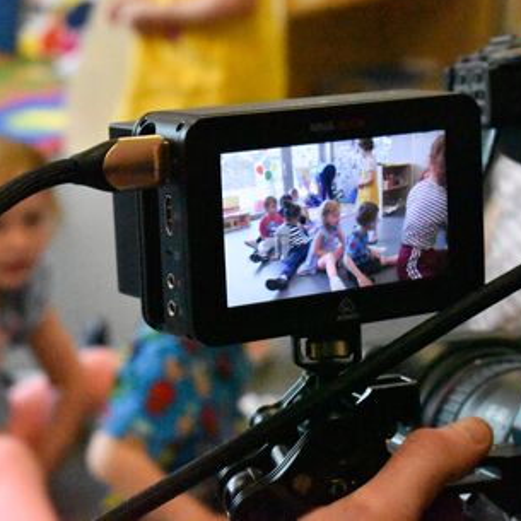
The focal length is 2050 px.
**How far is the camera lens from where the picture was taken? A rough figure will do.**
45 inches

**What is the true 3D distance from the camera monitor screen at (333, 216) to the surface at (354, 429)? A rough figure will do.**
4 inches

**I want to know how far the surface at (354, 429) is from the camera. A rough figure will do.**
39 inches

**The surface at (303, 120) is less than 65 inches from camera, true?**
yes

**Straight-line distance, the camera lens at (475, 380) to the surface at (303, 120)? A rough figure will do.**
10 inches

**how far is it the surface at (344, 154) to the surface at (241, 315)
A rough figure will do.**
4 inches

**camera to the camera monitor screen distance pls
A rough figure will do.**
38 inches

